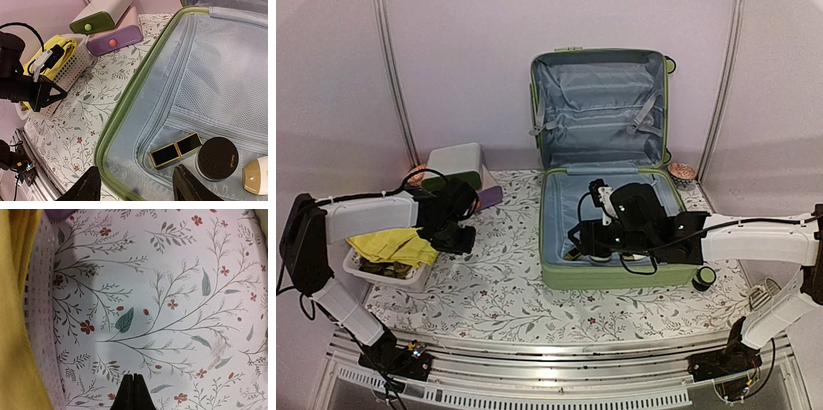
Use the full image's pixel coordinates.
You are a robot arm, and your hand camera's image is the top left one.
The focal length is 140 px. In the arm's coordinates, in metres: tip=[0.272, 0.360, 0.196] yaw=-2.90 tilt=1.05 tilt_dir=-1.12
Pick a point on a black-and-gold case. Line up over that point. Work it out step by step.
Black-and-gold case: pixel (176, 150)
Going straight down, the gripper lands at: (161, 175)
Gap right in the picture ≈ 0.022 m
Gap up in the picture ≈ 0.033 m
Picture right, in the arm's axes = (cos(yaw), sin(yaw)) = (cos(-2.90), sin(-2.90)) = (-0.971, -0.239)
Picture up, in the arm's axes = (-sin(yaw), cos(yaw)) = (0.239, -0.971)
Move = gap right * picture right + gap up * picture up = 0.022 * (-0.971, -0.239) + 0.033 * (0.239, -0.971) = (-0.013, -0.037) m
Target = tip + move = (0.272, 0.360) + (-0.013, -0.037) = (0.259, 0.323) m
Distance to move = sqrt((-0.013)^2 + (-0.037)^2) = 0.039 m
Lined up to begin with (within 0.02 m)? 0.039 >= 0.02, so no
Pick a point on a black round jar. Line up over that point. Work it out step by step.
Black round jar: pixel (217, 158)
Going straight down, the gripper lands at: (161, 175)
Gap right in the picture ≈ 0.079 m
Gap up in the picture ≈ 0.010 m
Picture right, in the arm's axes = (cos(yaw), sin(yaw)) = (cos(-2.90), sin(-2.90)) = (-0.971, -0.239)
Picture up, in the arm's axes = (-sin(yaw), cos(yaw)) = (0.239, -0.971)
Move = gap right * picture right + gap up * picture up = 0.079 * (-0.971, -0.239) + 0.010 * (0.239, -0.971) = (-0.074, -0.029) m
Target = tip + move = (0.272, 0.360) + (-0.074, -0.029) = (0.198, 0.331) m
Distance to move = sqrt((-0.074)^2 + (-0.029)^2) = 0.079 m
Lined up to begin with (within 0.02 m)? 0.079 >= 0.02, so no
